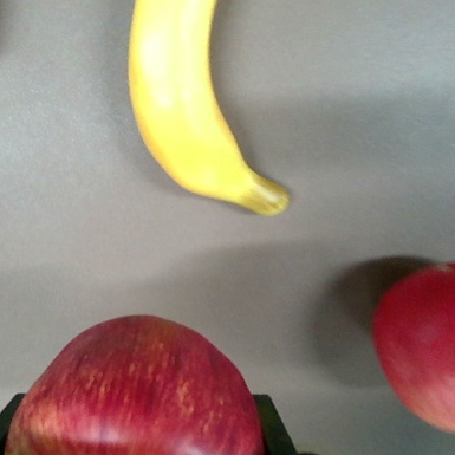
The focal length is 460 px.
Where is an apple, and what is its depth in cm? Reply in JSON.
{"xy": [134, 436], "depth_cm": 10.7}
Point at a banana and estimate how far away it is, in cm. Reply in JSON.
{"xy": [186, 132], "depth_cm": 20.6}
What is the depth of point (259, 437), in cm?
12.3
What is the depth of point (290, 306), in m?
0.257
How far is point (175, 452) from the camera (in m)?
0.107
